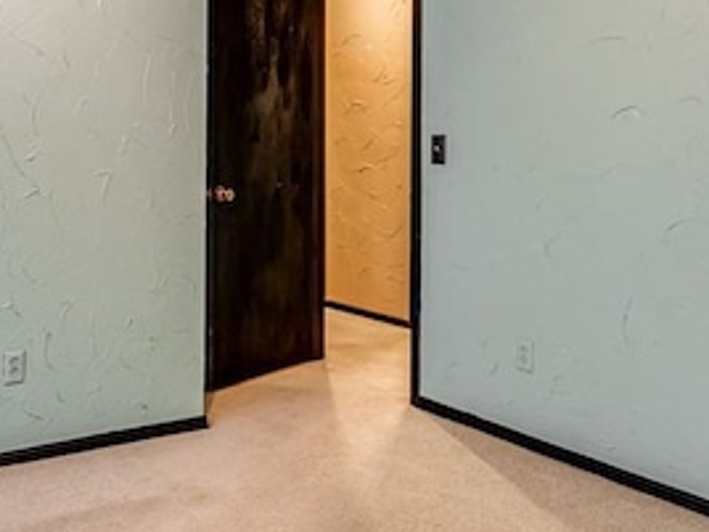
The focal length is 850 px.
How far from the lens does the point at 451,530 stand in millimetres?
2845

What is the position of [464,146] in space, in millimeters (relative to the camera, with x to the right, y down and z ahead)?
(451, -525, 3778)

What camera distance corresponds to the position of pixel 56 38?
117 inches

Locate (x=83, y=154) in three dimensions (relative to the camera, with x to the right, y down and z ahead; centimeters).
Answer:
(-104, -42, 313)

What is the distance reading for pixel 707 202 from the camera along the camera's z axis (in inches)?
118

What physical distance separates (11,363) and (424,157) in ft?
6.61

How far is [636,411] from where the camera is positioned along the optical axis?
3.29 metres

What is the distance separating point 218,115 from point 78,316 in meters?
1.26

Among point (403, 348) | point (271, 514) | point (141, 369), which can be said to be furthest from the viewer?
point (403, 348)

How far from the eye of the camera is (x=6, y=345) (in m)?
3.01

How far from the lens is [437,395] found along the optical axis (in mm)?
4001

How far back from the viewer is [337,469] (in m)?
3.25

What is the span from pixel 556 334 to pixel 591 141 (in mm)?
746

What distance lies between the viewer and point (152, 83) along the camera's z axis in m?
3.29

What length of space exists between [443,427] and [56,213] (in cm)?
185

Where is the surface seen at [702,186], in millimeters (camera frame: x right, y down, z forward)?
(1096, -279, 3013)

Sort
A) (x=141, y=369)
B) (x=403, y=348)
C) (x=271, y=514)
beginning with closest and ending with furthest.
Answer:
(x=271, y=514), (x=141, y=369), (x=403, y=348)

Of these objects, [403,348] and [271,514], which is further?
[403,348]

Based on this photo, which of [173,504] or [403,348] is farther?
[403,348]

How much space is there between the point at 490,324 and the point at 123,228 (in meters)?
1.57

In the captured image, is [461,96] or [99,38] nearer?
[99,38]

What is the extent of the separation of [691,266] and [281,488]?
1547 millimetres

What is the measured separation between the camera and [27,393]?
3.10m
